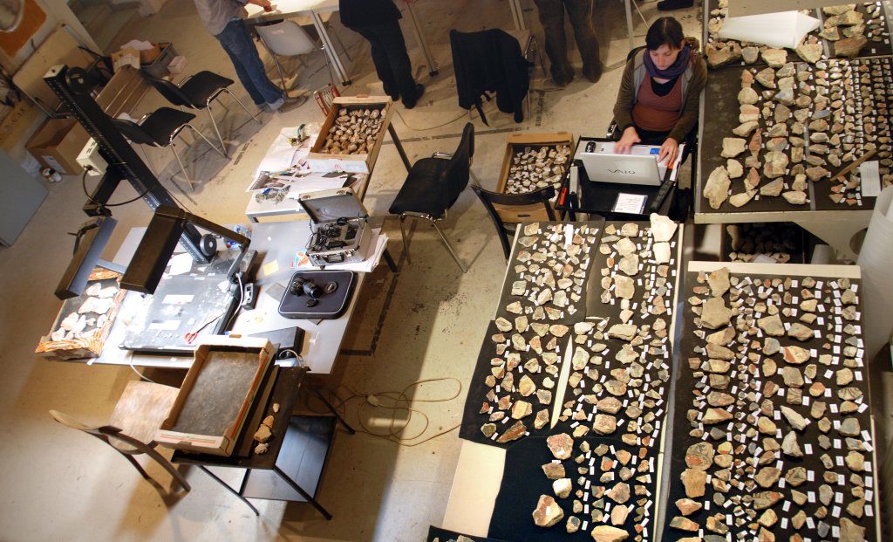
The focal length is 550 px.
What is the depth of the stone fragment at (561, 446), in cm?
220.5
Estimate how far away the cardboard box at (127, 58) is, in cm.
618.4
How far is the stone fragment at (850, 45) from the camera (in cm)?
304.5
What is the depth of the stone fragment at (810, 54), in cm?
313.7
